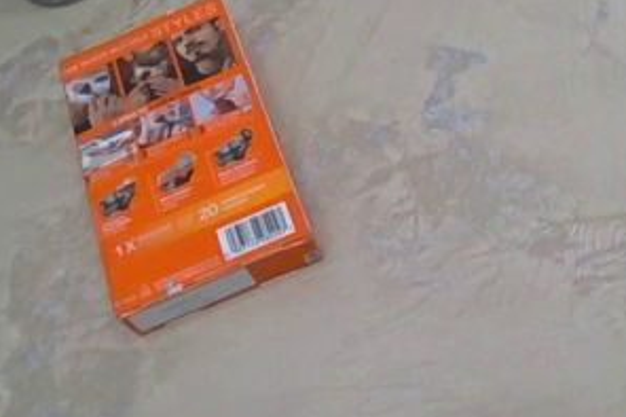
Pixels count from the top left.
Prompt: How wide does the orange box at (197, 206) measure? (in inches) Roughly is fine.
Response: Roughly 4 in

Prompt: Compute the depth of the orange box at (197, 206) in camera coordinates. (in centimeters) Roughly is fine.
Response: Roughly 40 cm

